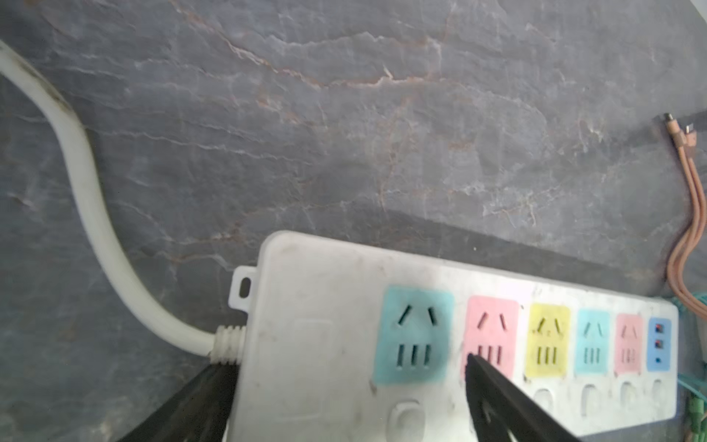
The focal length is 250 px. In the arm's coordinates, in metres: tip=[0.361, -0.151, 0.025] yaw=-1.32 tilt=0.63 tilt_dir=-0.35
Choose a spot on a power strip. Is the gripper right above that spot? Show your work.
Power strip: at (369, 323)
Where the gripper would land: (349, 367)
Gap right in the picture ≈ 0.004 m
Gap up in the picture ≈ 0.019 m
Picture right, in the arm's axes = (cos(yaw), sin(yaw)) = (cos(-1.32), sin(-1.32)) = (0.248, -0.969)
Picture up, in the arm's axes = (-sin(yaw), cos(yaw)) = (0.969, 0.248)
Move = gap right · picture right + gap up · picture up = 0.004 · (0.248, -0.969) + 0.019 · (0.969, 0.248) = (0.019, 0.001) m
New position = tip + move = (0.361, -0.151) + (0.019, 0.001) = (0.380, -0.150) m
Length of the move = √(0.019² + 0.001²) = 0.019 m
Lined up (within 0.02 m)? 0.019 < 0.02, so yes
